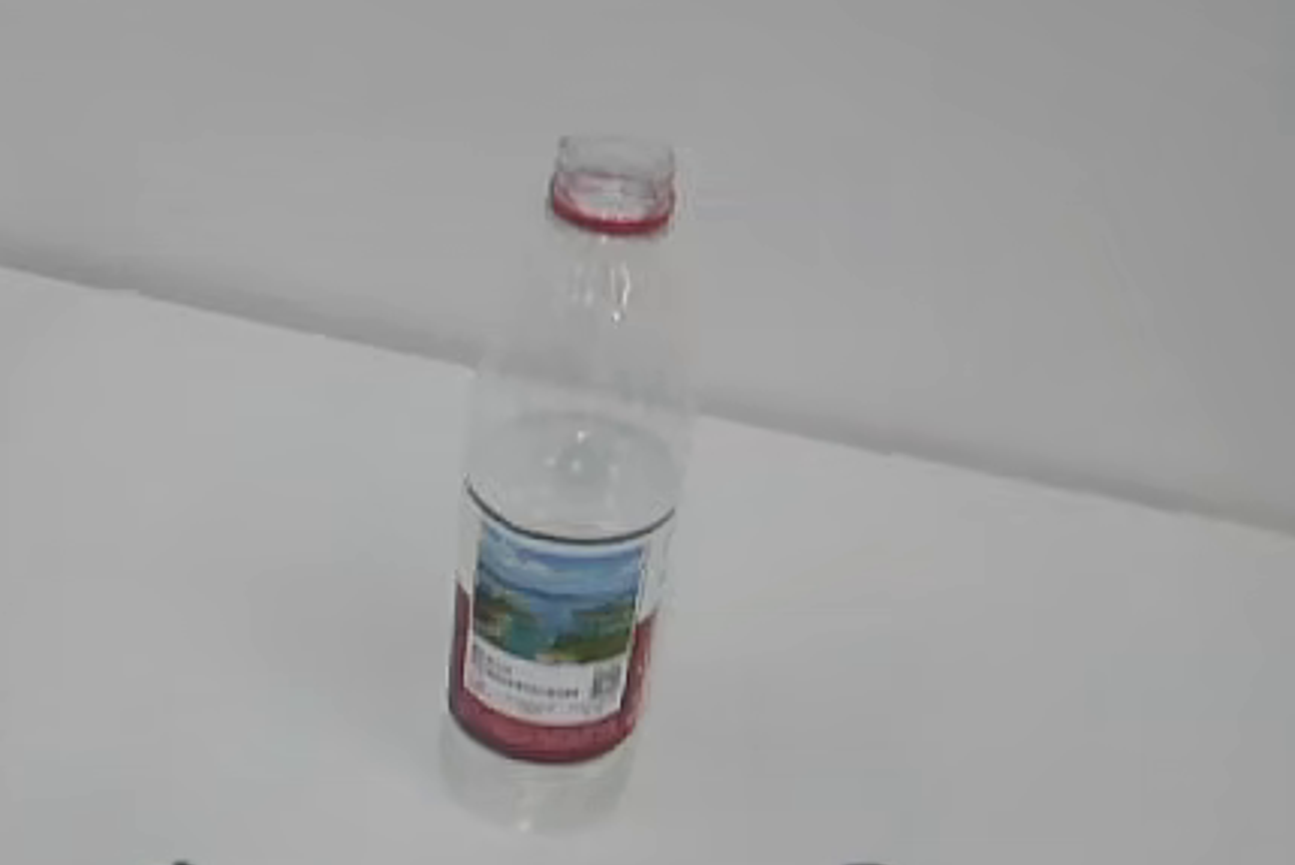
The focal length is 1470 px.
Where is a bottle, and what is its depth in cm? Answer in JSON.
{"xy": [582, 408], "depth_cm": 38.8}
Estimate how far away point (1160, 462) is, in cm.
64.4
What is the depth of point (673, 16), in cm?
57.6
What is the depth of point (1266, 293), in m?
0.587
